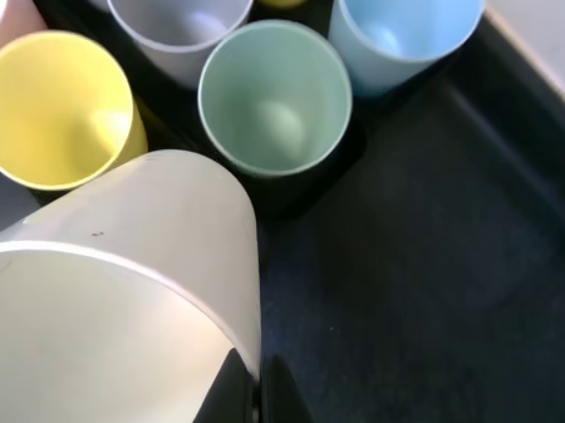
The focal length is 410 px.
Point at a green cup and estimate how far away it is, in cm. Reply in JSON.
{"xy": [275, 112], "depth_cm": 25.8}
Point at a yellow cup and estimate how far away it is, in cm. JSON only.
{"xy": [49, 107], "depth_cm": 23.1}
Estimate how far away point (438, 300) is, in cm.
28.7
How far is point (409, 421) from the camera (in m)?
0.285
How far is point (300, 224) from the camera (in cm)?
28.7
